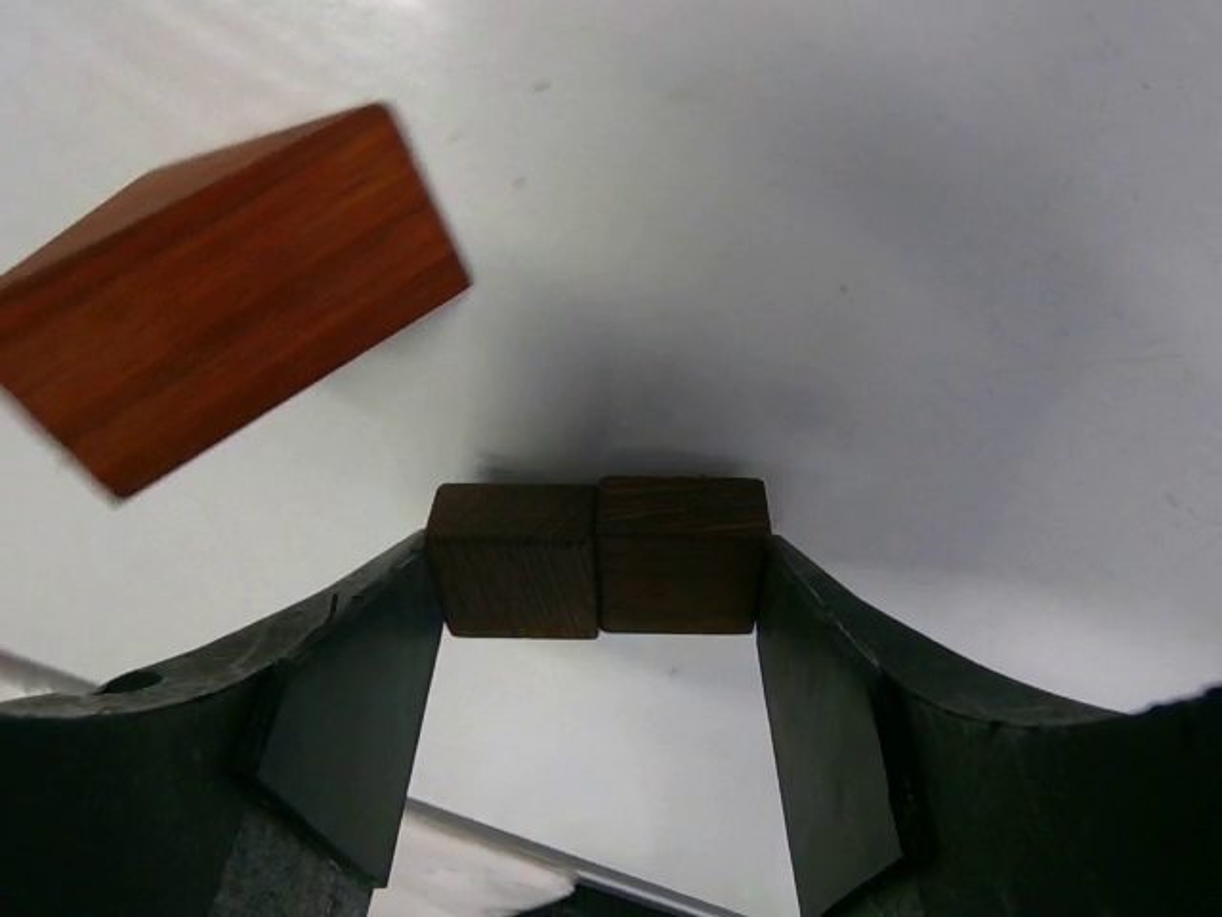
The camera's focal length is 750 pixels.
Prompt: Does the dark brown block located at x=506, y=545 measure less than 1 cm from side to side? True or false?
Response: false

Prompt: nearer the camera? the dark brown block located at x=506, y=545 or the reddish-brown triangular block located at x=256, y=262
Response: the reddish-brown triangular block

